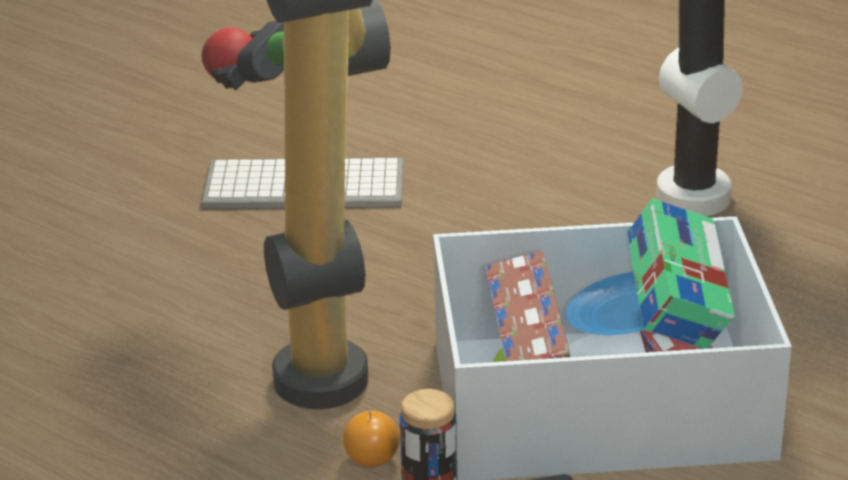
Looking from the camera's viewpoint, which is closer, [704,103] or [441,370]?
[441,370]

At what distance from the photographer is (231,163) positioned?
3027mm

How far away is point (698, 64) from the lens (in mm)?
2783

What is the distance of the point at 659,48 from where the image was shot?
3377mm

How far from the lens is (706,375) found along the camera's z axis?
7.629 feet

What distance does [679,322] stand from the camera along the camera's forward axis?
7.781 ft

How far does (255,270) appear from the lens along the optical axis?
9.169 ft

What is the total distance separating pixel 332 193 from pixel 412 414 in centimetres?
28.5

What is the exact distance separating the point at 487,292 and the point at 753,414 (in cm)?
41.4

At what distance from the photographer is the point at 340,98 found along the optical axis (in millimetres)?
2268

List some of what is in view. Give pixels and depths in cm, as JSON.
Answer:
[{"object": "jar", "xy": [428, 436], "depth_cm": 229.0}]

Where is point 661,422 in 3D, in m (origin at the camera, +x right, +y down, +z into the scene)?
(0.287, 0.220, 2.357)

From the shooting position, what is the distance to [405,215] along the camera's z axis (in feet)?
9.569

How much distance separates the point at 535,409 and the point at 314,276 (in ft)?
1.058

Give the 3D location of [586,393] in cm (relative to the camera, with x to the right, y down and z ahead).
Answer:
(19.4, 18.3, 232.5)

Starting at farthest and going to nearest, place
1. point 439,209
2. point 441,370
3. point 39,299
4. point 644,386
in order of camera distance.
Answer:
point 439,209 > point 39,299 > point 441,370 > point 644,386

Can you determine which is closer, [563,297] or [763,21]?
[563,297]

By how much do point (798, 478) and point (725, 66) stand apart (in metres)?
0.688
